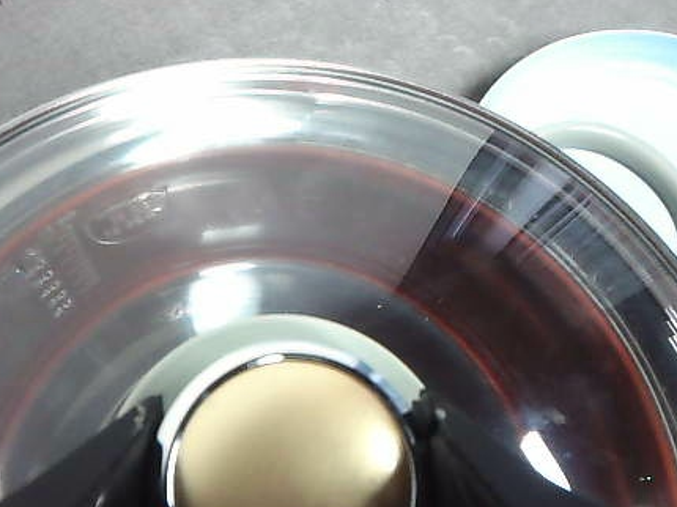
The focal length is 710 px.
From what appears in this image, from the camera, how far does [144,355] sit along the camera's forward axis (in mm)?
196

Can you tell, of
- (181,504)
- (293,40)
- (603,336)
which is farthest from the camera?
(293,40)

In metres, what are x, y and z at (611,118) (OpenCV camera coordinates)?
(0.137, -0.067, 0.374)

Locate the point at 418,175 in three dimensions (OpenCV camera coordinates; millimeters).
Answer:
(22, -21, 199)

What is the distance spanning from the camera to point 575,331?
19.0 centimetres

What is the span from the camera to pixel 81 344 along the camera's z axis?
19.6 centimetres

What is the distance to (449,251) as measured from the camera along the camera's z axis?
202 millimetres

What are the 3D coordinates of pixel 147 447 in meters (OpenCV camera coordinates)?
(-0.029, 0.030, 0.108)

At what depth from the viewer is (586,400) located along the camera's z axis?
7.42 inches

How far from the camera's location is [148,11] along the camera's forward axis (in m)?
0.370

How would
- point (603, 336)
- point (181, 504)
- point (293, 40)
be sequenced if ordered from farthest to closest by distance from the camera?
point (293, 40)
point (603, 336)
point (181, 504)

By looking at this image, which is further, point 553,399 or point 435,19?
point 435,19

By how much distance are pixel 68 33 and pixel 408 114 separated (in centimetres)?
23.7

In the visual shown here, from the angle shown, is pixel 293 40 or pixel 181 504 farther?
pixel 293 40

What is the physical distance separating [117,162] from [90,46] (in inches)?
7.85

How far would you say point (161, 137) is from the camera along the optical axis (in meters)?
0.190

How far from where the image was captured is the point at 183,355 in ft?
0.436

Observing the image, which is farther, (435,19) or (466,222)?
(435,19)

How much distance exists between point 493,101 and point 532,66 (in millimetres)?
32

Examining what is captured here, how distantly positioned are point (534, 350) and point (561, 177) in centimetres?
4.6

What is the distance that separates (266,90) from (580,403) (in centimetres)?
11.6

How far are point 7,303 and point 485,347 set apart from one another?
0.428ft

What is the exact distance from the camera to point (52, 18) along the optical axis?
1.187ft
